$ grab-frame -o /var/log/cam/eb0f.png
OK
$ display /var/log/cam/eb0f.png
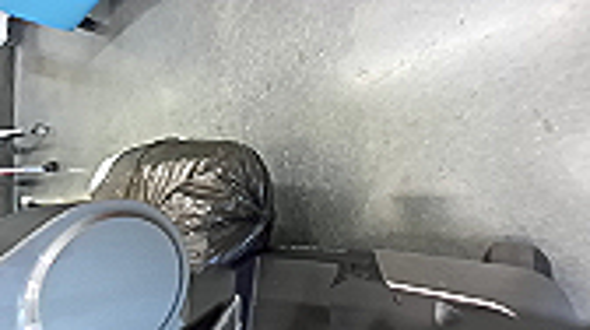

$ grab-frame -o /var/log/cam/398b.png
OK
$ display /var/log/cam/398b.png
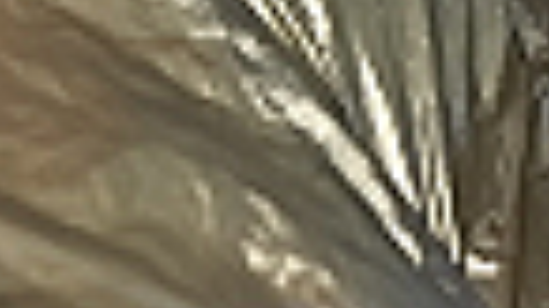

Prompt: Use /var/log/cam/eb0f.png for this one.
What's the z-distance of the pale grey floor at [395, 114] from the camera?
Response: 25.3 inches

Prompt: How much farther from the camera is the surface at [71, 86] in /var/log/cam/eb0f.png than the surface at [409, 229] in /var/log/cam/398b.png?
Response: 64.7 inches

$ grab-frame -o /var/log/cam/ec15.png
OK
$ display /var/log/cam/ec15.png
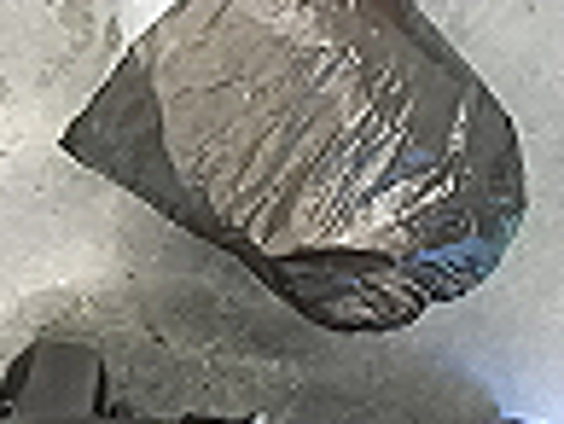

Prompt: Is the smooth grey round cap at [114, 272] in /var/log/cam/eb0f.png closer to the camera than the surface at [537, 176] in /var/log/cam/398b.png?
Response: no

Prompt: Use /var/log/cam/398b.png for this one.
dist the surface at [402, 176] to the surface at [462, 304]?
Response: 1.1 inches

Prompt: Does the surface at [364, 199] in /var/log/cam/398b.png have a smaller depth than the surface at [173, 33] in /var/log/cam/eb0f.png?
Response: yes

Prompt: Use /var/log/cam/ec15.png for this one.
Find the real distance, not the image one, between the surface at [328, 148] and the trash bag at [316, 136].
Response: 0.4 inches

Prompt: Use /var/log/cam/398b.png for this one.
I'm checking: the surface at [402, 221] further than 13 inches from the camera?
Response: no

